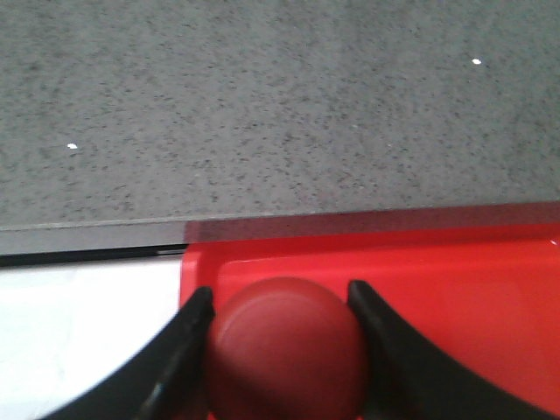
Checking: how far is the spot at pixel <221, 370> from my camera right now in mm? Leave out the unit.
89
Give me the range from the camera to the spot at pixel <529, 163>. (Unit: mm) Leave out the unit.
296
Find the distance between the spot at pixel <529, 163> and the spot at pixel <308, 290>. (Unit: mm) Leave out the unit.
264
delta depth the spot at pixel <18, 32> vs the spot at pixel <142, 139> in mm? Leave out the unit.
57
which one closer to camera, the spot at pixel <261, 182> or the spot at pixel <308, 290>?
spot at pixel <308, 290>
